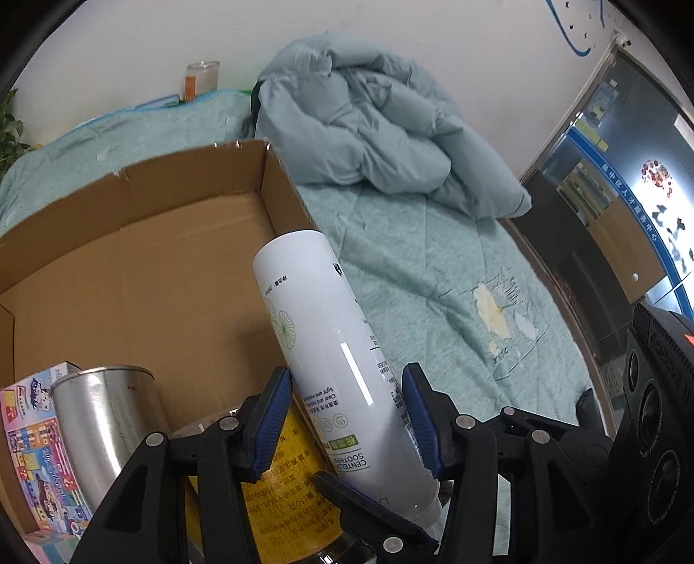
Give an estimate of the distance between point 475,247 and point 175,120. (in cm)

About 62.4 centimeters.

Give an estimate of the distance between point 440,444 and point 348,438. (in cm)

About 4.1 centimeters.

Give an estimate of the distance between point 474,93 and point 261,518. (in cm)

About 143.7 centimeters.

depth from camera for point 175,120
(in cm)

That's 36.1 centimeters.

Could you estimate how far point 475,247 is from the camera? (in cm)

Somewhere near 39.7 centimeters.

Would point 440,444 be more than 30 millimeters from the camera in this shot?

Yes

